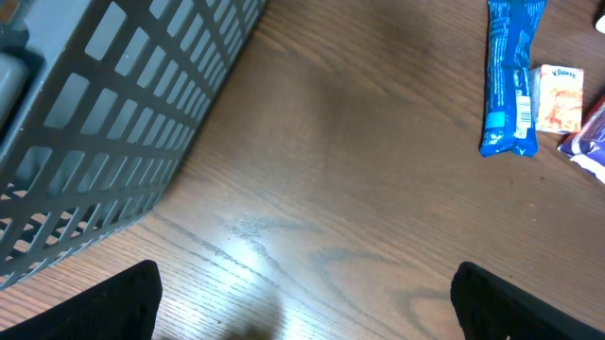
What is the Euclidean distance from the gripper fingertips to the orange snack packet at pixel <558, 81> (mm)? approx 414 millimetres
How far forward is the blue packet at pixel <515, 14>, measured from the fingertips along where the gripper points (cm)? Close to 33 centimetres.
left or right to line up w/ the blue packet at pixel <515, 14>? I'm going with right.
